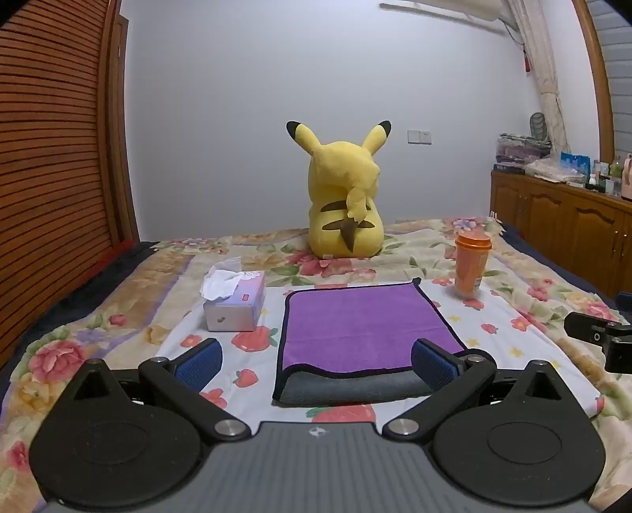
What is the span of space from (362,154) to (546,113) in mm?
1630

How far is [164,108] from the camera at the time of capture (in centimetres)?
150.6

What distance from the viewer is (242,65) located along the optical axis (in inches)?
57.39

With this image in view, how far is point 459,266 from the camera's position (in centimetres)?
57.8

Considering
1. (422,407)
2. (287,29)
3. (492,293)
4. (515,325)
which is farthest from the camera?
(287,29)

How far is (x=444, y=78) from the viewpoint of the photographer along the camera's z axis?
1.544 meters

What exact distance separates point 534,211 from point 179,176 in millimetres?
2248

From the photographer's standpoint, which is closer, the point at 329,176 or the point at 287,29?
the point at 329,176

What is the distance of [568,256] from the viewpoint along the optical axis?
1.149 meters

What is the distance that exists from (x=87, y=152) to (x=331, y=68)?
148.6 cm

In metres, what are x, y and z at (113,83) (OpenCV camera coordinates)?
(-0.708, -0.654, 0.660)

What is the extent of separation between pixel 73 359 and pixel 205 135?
5.399 ft

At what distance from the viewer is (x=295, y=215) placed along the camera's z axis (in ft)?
6.078

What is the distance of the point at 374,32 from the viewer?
141.6 cm

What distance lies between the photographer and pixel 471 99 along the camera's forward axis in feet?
5.232

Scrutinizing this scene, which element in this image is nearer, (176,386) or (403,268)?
(176,386)

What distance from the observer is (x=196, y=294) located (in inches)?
26.62

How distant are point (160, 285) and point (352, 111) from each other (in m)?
1.534

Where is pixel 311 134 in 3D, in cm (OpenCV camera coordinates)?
(-2.5, -46.3, 90.9)

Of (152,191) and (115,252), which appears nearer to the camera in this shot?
(115,252)

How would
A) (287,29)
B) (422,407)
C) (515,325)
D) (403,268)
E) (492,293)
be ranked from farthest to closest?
(287,29) > (403,268) > (492,293) > (515,325) > (422,407)

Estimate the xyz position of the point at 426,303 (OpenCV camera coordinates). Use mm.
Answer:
(218, 62, 569)

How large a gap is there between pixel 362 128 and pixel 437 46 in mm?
885
